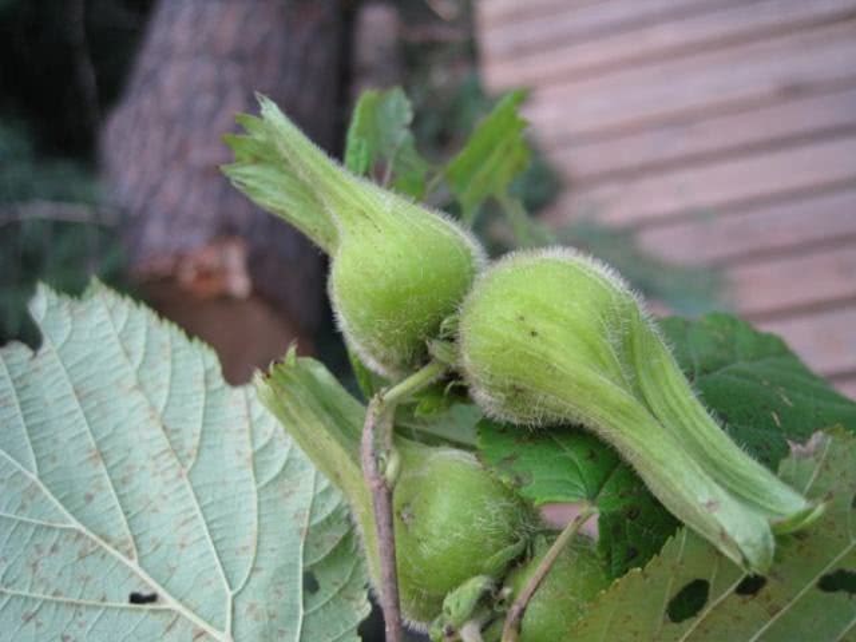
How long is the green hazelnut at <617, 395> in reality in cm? Around 4.3 centimetres.
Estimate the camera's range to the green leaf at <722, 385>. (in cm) Around 19.2 centimetres.
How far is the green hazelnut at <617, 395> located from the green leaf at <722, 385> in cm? Around 4.1 centimetres.
